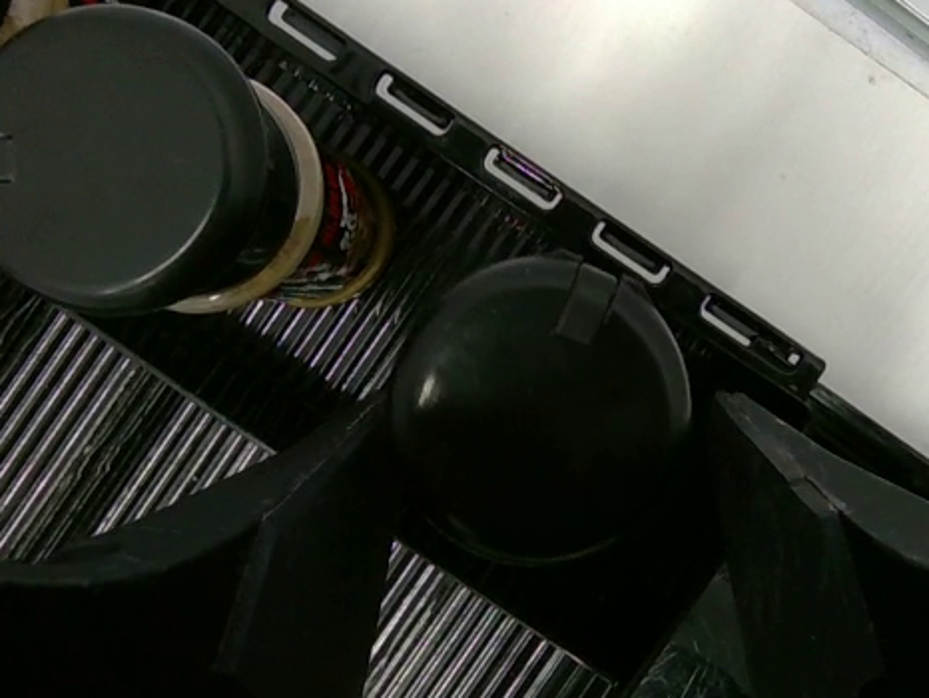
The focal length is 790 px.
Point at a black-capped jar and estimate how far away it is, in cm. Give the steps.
Pixel: (134, 178)
Edge pixels: (67, 304), (254, 84)
Apparent span = √((254 − 67)² + (304 − 84)²) = 289 px
Actual span ≈ 3.7 cm
Distance from the camera = focal length × actual span / apparent span = 790 × 3.7 / 289 = 10.1 cm
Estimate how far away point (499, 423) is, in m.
0.10
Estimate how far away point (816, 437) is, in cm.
16.7
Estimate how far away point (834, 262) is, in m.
0.21
